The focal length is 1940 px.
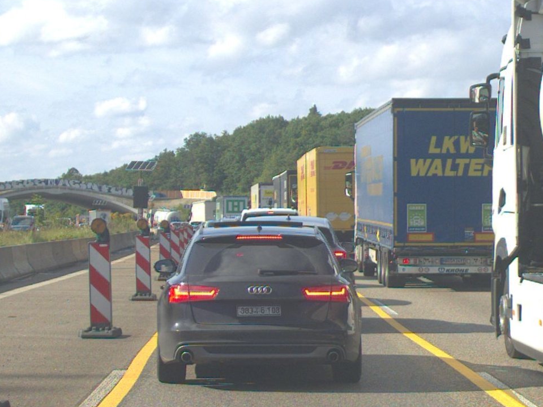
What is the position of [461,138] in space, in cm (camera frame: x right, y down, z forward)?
(394, -134, 4022)

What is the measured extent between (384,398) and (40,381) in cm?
341

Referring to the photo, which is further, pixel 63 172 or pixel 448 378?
pixel 448 378

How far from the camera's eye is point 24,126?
14.6 metres

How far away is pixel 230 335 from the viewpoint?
16.7 metres

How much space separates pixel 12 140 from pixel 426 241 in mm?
26155

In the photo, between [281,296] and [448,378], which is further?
[448,378]

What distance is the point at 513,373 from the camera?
62.1 ft

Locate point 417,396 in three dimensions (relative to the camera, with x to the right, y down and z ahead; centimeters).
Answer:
(124, 163, 1651)

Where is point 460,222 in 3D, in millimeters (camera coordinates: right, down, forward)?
(3914, 401, 40226)

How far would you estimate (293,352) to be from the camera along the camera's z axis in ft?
54.6

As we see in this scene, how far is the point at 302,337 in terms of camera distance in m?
16.6

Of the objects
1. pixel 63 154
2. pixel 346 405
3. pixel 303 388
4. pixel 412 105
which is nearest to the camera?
pixel 63 154

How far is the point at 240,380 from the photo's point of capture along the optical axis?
1812 cm

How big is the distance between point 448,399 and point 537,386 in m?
1.40

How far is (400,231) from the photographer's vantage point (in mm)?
42468

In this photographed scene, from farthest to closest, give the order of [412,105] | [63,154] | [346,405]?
[412,105], [346,405], [63,154]

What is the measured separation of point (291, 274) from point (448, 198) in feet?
77.8

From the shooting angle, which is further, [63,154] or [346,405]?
[346,405]

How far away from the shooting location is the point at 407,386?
17.5 m

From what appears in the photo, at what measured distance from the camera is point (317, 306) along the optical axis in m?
16.8

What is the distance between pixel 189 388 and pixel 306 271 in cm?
147

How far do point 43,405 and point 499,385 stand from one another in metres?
4.32
